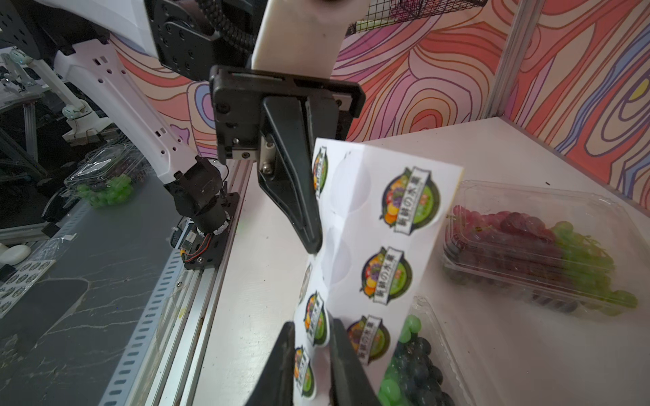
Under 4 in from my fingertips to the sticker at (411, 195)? yep
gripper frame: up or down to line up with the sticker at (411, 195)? up
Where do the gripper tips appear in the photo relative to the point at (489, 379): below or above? above
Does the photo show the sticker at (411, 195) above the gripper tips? yep
